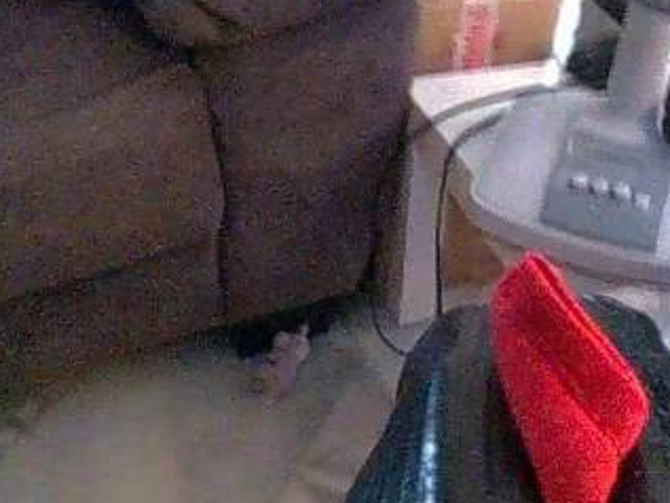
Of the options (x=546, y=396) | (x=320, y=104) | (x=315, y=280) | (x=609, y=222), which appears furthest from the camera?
(x=315, y=280)

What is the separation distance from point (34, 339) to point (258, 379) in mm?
250

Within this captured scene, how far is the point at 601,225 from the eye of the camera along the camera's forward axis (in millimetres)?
680

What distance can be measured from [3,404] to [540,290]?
1.034 meters

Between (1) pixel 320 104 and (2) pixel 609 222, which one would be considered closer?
(2) pixel 609 222

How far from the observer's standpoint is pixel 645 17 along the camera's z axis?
0.698m

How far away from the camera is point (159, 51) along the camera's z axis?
794mm

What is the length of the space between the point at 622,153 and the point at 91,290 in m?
0.534

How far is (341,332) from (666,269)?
52.1 cm

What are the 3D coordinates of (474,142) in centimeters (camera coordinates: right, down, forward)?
(13.9, -10.7, 83.4)

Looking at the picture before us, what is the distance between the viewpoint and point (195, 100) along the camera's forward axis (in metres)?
0.811

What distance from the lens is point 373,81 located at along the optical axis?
87.6 cm

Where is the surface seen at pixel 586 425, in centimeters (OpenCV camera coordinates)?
(1.8, 1.3, 6.0)

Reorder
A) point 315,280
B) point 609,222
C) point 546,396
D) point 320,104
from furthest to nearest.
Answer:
point 315,280 > point 320,104 > point 609,222 > point 546,396

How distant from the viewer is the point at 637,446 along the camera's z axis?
5.9 cm

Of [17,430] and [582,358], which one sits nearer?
[582,358]

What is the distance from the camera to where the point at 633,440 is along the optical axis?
0.059 metres

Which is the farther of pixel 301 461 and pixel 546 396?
pixel 301 461

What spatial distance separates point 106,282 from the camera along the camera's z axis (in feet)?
2.922

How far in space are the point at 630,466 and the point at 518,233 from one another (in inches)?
25.86

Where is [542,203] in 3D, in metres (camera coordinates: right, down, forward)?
(0.175, -0.040, 0.702)

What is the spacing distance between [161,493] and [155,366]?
0.584 ft

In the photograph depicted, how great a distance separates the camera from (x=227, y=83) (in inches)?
31.91
